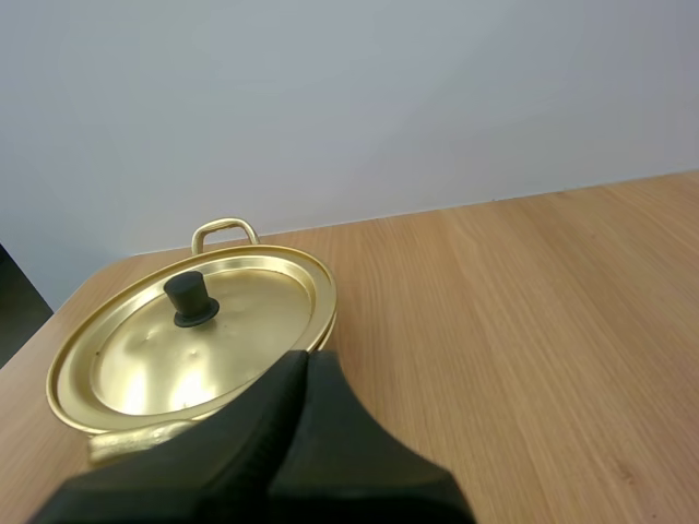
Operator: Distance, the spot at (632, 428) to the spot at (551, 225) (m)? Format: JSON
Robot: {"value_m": 0.232}
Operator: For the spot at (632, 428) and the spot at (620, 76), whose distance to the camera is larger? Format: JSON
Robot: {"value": "spot at (620, 76)"}
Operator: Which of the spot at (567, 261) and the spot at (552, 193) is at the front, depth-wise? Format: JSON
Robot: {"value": "spot at (567, 261)"}
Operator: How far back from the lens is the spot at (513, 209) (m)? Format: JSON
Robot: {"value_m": 0.462}
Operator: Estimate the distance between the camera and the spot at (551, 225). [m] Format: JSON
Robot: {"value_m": 0.420}
